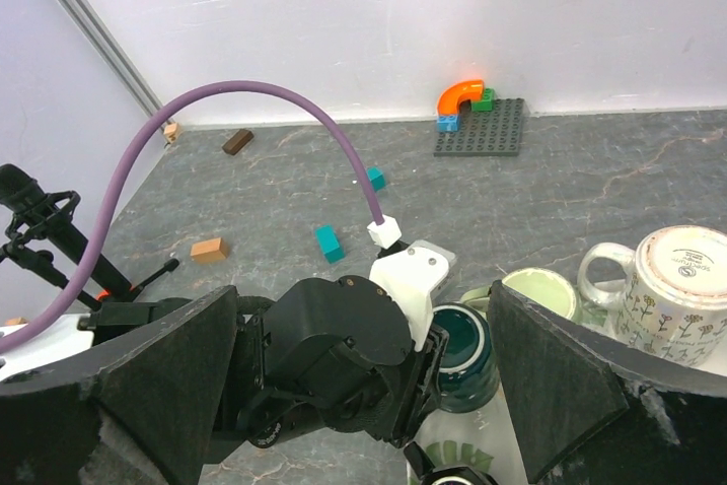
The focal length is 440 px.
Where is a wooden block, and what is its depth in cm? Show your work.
Pixel: (208, 253)
Edge pixels: (190, 255), (227, 247)
Apparent size = sqrt((227 - 190)^2 + (255 - 247)^2) = 38 px
True size: about 5.8 cm
Distance = focal length * true size / apparent size = 440 * 5.8 / 38 = 67.2 cm
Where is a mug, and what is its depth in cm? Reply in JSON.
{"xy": [679, 301], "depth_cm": 34.5}
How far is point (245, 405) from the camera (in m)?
0.23
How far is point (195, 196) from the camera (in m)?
0.81
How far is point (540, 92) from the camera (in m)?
0.69
